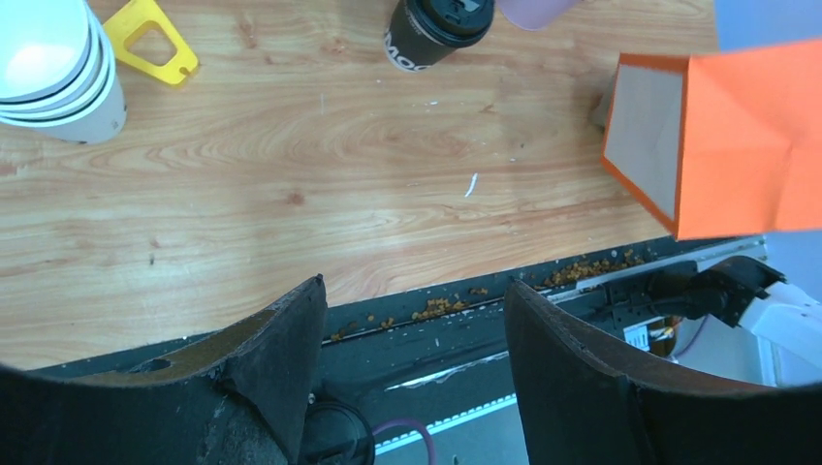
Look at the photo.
Work out how far left or right the lid near 44,31 is from the claw.
Left by 196 millimeters
Depth to the lid near 44,31, please.
218 millimeters
